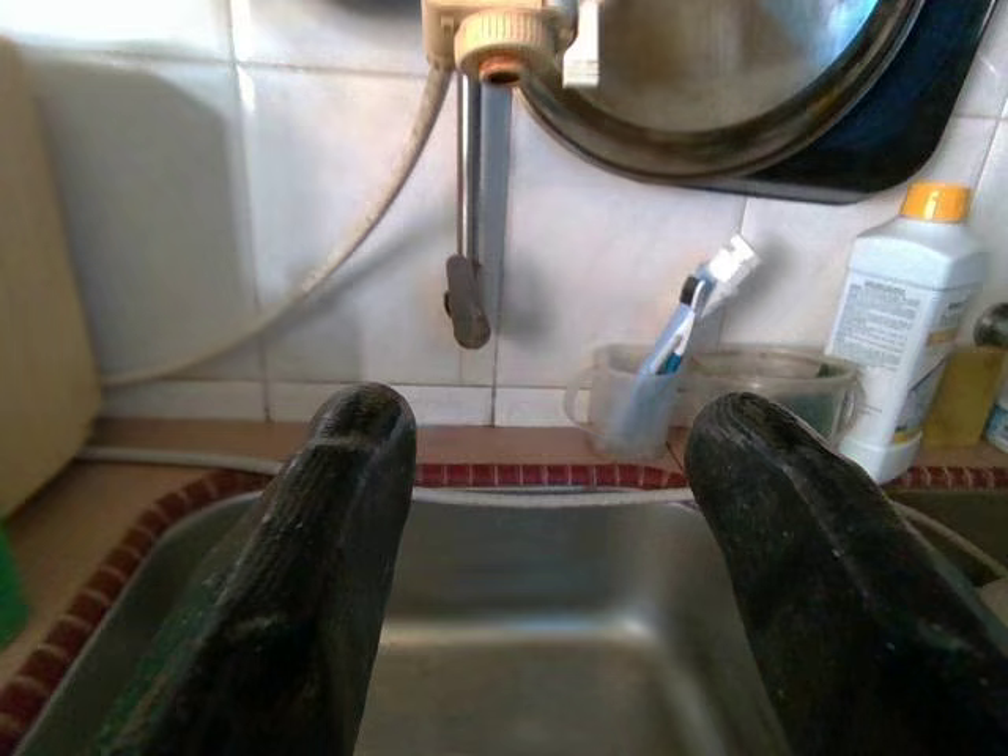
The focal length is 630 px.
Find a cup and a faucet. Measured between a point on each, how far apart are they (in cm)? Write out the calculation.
Cup: pixel (632, 405), depth ≈ 48.2 cm
Faucet: pixel (495, 40), depth ≈ 25.3 cm
Offset in the image plane ≈ 18.7 cm
Depth offset = 48.2 - 25.3 = 22.9 cm
Straight-line distance = √(offset in the image plane² + depth offset²) = √(18.7² + 22.9²) = 29.6 cm
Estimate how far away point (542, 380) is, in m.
0.536
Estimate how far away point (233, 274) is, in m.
0.477
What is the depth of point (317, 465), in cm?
7.6
